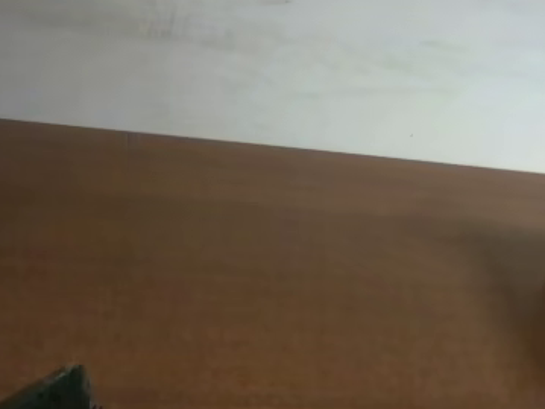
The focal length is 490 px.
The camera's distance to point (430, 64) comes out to 57 centimeters.
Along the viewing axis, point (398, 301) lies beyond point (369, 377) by 7 centimeters.
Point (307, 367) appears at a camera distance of 32 centimeters.
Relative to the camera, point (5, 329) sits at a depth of 34 centimeters.
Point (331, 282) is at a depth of 40 centimeters.
